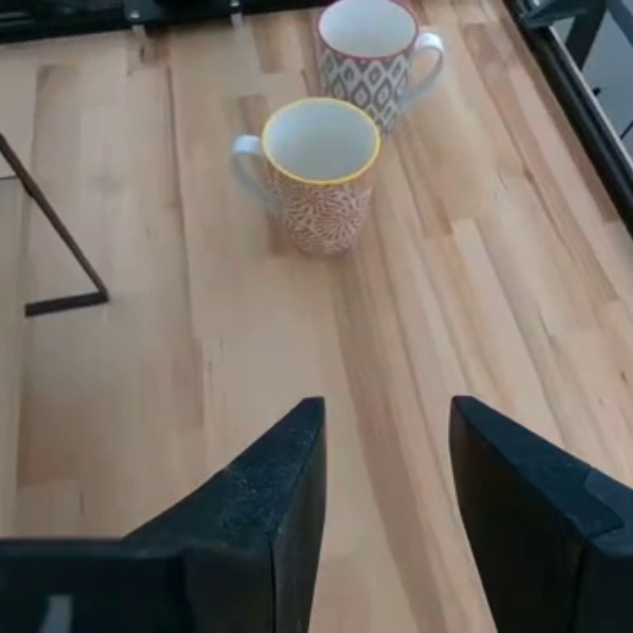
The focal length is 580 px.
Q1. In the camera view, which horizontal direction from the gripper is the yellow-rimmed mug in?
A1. left

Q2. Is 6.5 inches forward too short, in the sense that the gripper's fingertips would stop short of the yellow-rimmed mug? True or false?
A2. True

